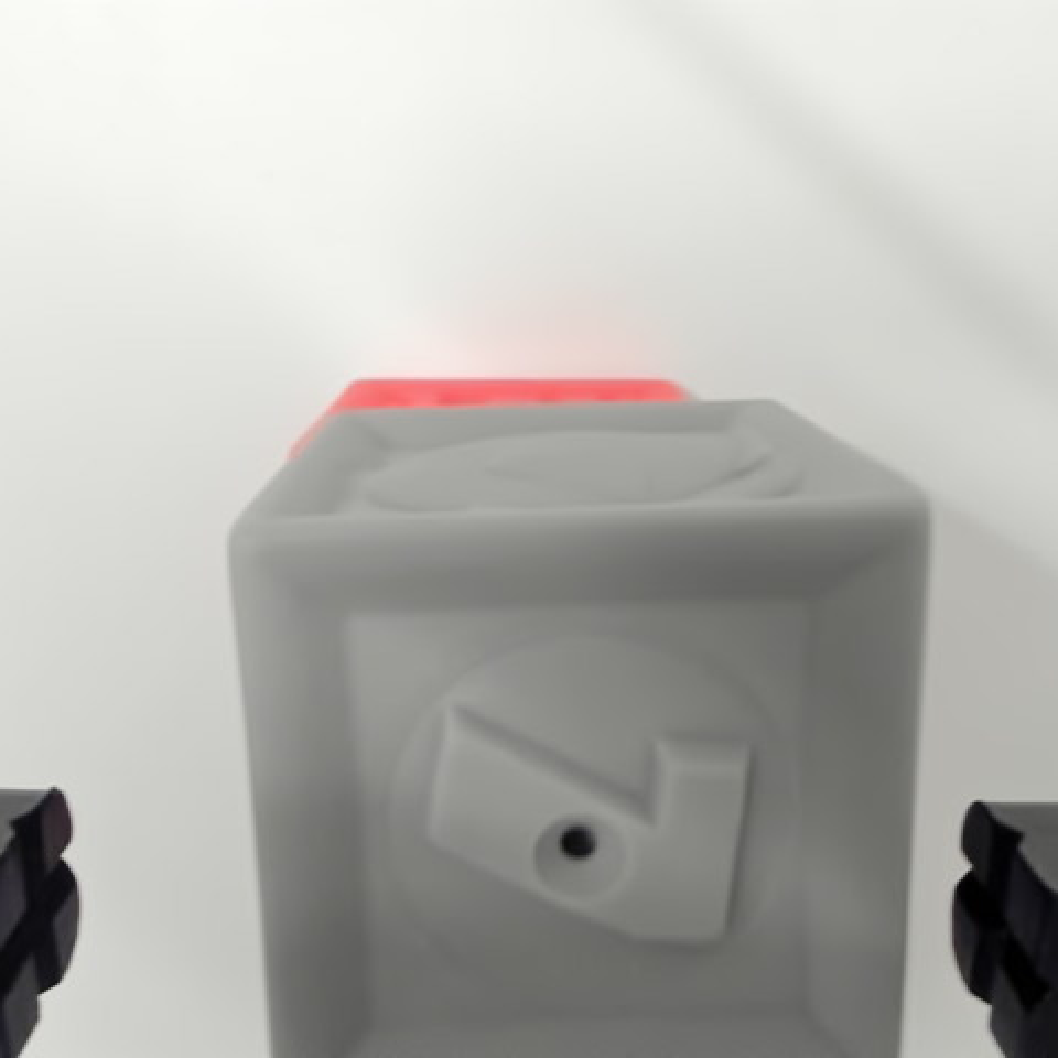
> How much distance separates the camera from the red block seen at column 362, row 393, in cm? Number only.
18.0
